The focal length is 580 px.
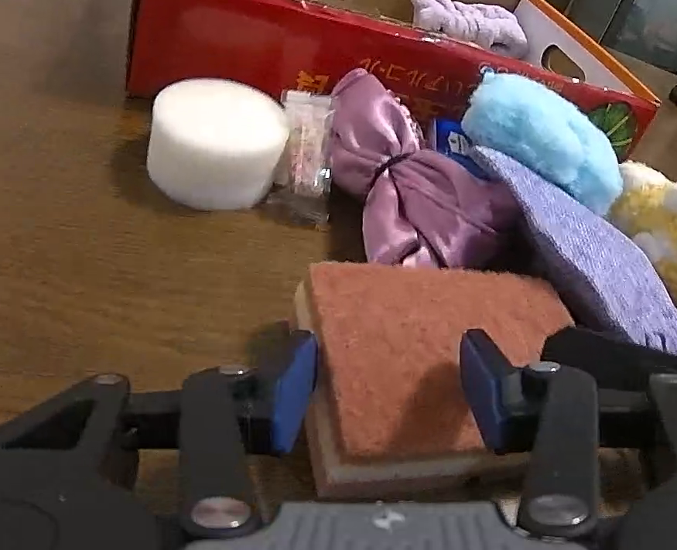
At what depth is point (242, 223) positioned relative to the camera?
0.23 m

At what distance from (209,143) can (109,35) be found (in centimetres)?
16.5

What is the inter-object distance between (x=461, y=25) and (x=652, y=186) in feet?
0.80

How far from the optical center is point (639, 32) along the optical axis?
2.22m

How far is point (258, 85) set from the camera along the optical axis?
0.911ft

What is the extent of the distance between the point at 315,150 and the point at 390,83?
7.7 centimetres

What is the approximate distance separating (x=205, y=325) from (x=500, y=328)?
9.7 cm

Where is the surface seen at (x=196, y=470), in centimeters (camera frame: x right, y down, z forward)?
(-1.9, 2.6, 7.3)

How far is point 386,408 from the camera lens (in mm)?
146

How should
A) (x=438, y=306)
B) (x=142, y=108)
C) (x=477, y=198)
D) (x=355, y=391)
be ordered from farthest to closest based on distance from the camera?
(x=142, y=108) → (x=477, y=198) → (x=438, y=306) → (x=355, y=391)

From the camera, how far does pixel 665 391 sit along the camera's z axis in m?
0.09

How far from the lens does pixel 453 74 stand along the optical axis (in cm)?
28.8

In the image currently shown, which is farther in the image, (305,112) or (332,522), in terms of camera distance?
(305,112)

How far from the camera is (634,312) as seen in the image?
0.21 meters

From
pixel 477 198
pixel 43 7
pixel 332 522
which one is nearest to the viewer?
pixel 332 522

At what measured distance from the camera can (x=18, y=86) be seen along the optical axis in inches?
9.94

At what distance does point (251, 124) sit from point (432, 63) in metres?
0.11

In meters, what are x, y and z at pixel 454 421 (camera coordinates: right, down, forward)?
(0.030, 0.039, 0.147)

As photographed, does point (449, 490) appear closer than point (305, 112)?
Yes

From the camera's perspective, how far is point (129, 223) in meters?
0.21

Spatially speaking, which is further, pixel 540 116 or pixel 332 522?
pixel 540 116

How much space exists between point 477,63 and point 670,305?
0.16 m

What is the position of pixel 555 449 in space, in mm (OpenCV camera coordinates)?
(30, 26, 76)
